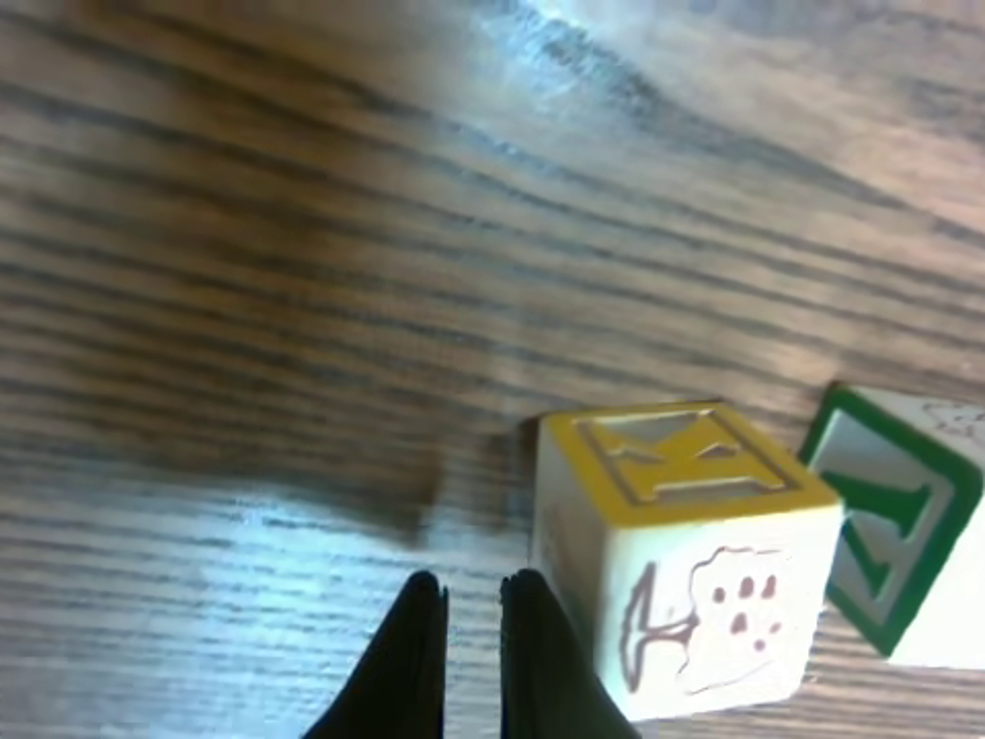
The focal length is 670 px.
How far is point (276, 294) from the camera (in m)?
0.087
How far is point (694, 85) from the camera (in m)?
0.085
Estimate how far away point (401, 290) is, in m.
0.089
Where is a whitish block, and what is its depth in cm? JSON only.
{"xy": [688, 555], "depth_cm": 7.7}
